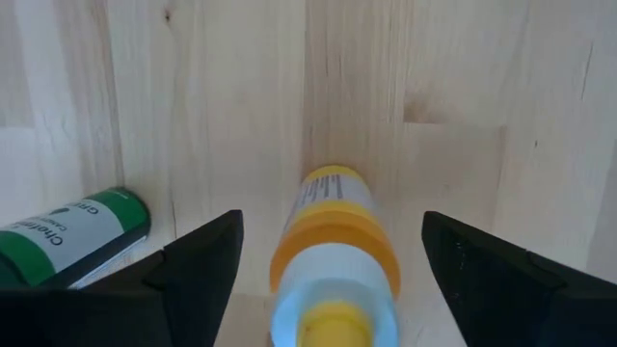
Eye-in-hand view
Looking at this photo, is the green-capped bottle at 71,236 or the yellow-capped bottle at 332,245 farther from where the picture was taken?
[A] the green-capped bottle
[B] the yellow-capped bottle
[A] the green-capped bottle
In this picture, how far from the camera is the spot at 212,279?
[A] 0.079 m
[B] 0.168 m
[A] 0.079 m
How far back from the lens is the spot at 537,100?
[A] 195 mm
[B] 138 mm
[B] 138 mm
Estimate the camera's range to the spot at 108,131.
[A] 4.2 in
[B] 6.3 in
[B] 6.3 in
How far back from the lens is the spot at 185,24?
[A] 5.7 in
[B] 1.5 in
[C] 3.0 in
[A] 5.7 in
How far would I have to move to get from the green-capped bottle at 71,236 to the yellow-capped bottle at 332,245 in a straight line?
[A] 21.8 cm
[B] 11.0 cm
[B] 11.0 cm
